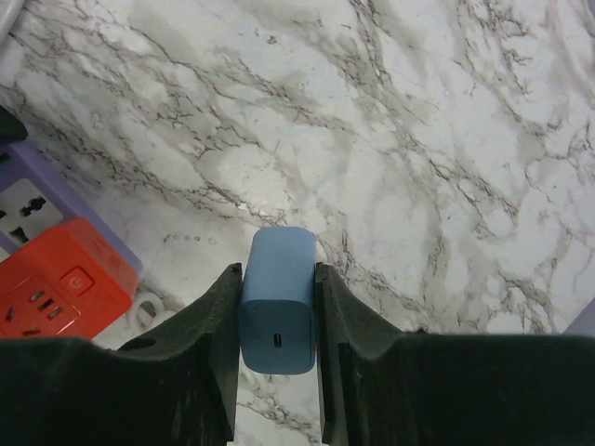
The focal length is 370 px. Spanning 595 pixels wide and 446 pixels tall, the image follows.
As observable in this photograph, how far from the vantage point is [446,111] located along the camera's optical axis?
34.2 centimetres

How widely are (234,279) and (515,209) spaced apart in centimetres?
36.5

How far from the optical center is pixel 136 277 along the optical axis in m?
0.246

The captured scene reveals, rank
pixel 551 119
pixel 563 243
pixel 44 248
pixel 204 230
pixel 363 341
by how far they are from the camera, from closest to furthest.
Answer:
pixel 363 341 → pixel 44 248 → pixel 204 230 → pixel 551 119 → pixel 563 243

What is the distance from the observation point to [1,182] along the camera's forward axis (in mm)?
224

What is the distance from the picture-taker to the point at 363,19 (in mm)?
306

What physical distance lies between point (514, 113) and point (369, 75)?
6.54 inches

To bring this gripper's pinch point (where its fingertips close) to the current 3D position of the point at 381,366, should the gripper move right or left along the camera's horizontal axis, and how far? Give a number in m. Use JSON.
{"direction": "right", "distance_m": 0.016}

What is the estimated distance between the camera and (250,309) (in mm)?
119

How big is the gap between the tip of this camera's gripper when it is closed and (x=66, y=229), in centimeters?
12.6

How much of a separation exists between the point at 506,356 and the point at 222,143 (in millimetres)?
279

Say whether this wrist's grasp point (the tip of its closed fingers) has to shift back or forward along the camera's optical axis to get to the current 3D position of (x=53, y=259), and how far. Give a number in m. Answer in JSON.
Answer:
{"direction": "forward", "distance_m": 0.037}

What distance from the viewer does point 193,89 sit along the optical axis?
276mm

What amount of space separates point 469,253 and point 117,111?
0.348 m

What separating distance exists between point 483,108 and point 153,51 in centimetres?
30.1

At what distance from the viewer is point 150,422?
0.193 feet

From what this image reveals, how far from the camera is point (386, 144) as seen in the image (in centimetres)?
33.0

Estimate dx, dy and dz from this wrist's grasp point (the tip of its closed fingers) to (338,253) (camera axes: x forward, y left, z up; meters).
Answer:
(0.184, -0.041, -0.006)

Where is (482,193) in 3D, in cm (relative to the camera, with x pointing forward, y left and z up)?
(36.9, -18.5, 3.2)

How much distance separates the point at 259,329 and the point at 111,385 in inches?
3.07

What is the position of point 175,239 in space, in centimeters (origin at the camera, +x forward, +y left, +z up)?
(29.0, 10.0, -1.1)

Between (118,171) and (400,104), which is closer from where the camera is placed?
(118,171)

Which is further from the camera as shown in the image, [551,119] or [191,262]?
[551,119]

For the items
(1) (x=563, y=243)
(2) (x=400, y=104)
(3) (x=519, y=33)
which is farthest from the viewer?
(1) (x=563, y=243)

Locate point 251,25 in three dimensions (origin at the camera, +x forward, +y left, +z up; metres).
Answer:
(0.281, 0.038, 0.155)

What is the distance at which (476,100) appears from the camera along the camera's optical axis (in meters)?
0.350

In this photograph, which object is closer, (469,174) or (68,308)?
(68,308)
